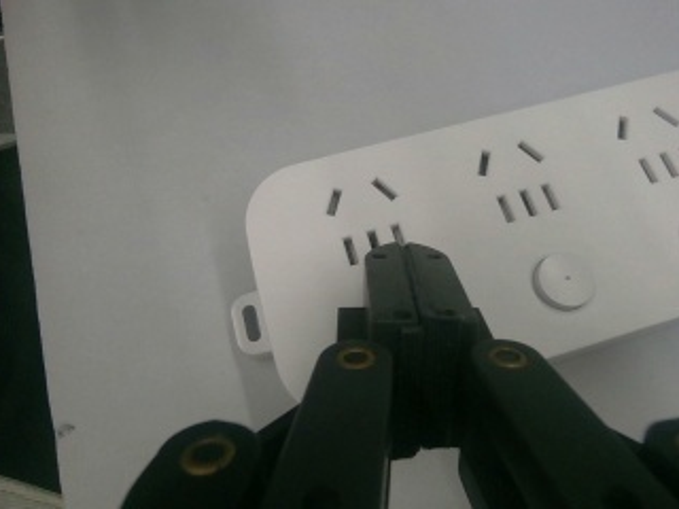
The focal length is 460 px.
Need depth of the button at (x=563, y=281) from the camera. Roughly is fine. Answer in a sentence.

In this image, the depth of the button at (x=563, y=281) is roughly 112 millimeters.

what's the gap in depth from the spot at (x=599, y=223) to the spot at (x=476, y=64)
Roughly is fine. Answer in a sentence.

Measured from the camera, the spot at (x=476, y=64) sits behind the spot at (x=599, y=223) by 57 millimeters.

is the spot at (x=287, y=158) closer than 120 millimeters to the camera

No.

